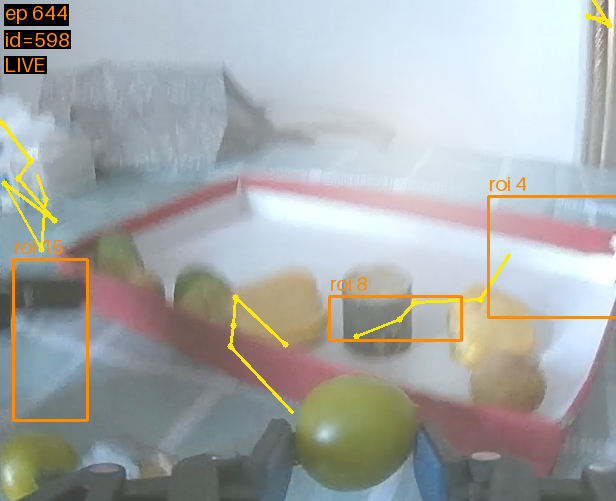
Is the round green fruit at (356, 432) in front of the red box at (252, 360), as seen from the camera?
yes

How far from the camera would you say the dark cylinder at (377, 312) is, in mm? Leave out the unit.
249

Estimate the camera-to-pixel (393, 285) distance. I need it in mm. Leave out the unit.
256

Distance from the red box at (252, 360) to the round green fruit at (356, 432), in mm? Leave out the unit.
115

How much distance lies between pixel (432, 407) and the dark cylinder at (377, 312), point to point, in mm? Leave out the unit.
74

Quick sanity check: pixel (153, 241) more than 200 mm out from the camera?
yes

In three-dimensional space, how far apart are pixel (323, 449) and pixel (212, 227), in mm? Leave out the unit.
332

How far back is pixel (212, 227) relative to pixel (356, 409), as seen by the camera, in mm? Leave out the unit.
312

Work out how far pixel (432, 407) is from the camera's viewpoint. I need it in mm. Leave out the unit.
180

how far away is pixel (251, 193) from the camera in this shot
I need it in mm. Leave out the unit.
465

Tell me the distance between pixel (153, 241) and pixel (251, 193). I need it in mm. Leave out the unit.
102

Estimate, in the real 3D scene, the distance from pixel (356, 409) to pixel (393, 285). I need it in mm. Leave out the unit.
131

